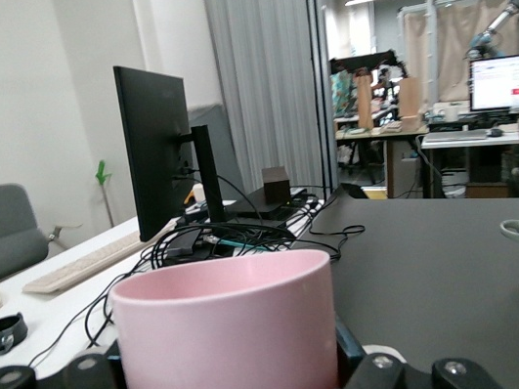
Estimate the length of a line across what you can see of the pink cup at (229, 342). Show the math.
True size ≈ 6.2 cm
Edge pixels: (120, 353), (334, 333)
Size in the image = √((334 - 120)² + (353 - 333)²) = 215 px
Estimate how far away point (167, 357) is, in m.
0.10
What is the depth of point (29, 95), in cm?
215.1
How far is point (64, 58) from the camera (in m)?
2.35
